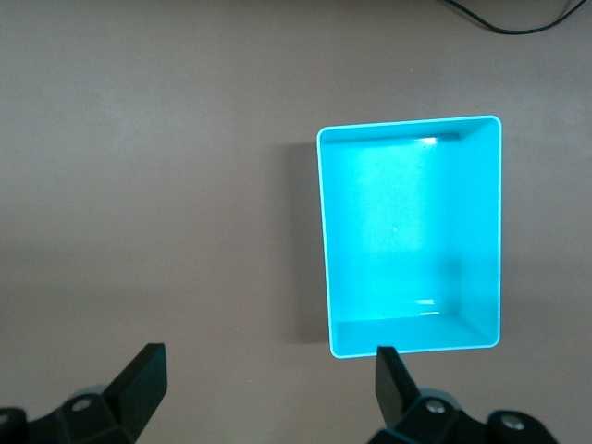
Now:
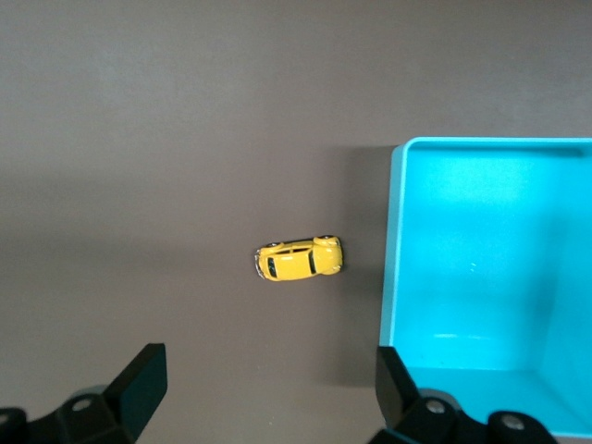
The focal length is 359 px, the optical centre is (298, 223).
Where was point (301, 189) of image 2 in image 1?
[252, 182]
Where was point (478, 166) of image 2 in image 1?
[385, 152]
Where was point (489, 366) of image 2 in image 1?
[420, 314]
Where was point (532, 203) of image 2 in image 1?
[430, 177]
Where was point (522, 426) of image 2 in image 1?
on the gripper
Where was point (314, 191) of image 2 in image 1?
[263, 183]
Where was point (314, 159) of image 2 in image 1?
[261, 158]
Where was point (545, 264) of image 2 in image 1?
[447, 223]
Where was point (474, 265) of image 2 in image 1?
[394, 231]
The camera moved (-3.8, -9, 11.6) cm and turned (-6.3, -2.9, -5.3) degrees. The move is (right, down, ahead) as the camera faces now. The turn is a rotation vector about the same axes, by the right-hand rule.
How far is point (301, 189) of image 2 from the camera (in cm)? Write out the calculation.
In image 1: (252, 182)
Lens distortion: small
With the camera's turn undone = (252, 182) rotated by (6.3, 2.9, 5.3) degrees = (276, 138)
Shift in y = 138 - 189 = -51 px
Pixels from centre = 138 - 223 = -85 px
Depth = (focal length · move down - pixels from centre · move ahead) / shift = (359 · (-9) - (-85) · 11.6) / (-51) = (-3231 - (-986)) / (-51) = -2245 / (-51) = 44.0 cm
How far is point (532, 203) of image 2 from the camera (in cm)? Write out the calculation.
In image 1: (430, 177)
Lens distortion: small
With the camera's turn undone = (430, 177) rotated by (6.3, 2.9, 5.3) degrees = (459, 149)
Shift in x = 459 - 532 = -73 px
Pixels from centre = 459 - 298 = 161 px
Depth = (focal length · move right - pixels from centre · move ahead) / shift = (359 · (-3.8) - 161 · 11.6) / (-73) = (-1364.2 - 1867.6) / (-73) = -3231.8 / (-73) = 44.3 cm
